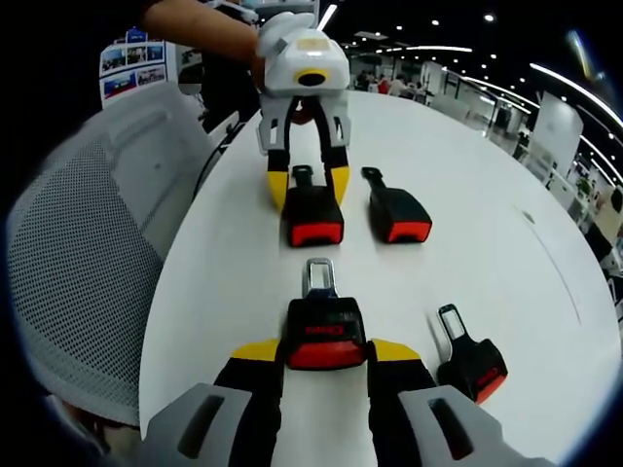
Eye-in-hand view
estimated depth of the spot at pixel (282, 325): 5.8in
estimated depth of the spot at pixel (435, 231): 8.7in
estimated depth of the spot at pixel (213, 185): 10.8in
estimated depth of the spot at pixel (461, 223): 9.2in
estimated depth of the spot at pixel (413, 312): 6.1in
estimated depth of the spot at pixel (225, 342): 5.2in
